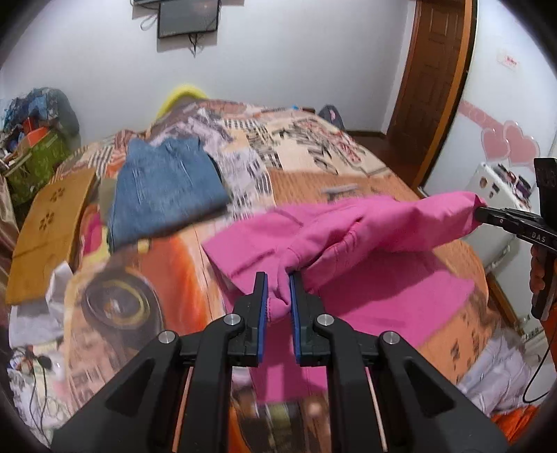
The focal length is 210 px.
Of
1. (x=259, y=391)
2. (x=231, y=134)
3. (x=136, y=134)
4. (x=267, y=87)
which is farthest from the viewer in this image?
(x=267, y=87)

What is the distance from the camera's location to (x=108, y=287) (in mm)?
215

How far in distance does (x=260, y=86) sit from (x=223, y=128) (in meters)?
1.081

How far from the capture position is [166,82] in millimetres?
1079

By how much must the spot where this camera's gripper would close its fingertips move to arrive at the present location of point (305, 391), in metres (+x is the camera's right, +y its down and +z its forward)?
(0.024, 0.120, 0.022)

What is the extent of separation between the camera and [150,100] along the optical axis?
3.651ft

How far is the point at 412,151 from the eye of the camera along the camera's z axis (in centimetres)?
184.1

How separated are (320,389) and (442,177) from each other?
4.999ft

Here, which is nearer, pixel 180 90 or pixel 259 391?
pixel 259 391

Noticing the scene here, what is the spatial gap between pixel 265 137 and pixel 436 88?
6.421 ft

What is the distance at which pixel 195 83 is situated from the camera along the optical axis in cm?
118.3

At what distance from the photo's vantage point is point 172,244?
0.309m

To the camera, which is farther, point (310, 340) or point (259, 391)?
point (259, 391)

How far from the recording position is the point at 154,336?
19.6 cm

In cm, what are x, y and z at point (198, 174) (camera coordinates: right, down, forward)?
(-15.3, -9.4, 37.2)

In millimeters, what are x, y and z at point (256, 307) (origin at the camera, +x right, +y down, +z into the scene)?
(-10, 37, 89)

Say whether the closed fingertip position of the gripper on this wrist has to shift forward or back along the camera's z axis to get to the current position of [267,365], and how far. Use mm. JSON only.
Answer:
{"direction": "forward", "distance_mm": 39}

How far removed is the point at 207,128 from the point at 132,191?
0.382 metres

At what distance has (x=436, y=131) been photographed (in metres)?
1.027

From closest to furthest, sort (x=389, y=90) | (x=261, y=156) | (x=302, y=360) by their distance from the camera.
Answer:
(x=302, y=360) < (x=261, y=156) < (x=389, y=90)

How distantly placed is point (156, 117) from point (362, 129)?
204.4 centimetres

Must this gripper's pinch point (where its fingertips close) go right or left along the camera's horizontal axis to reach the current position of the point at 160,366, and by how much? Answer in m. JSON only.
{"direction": "left", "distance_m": 0.040}

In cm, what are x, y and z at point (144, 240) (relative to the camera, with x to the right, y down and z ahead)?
(-23.0, 2.7, 31.2)

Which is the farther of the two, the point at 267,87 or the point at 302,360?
the point at 267,87

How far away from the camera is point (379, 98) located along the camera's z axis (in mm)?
1855

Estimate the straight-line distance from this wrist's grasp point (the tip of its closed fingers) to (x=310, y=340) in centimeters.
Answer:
5.9

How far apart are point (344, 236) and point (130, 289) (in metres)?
0.270
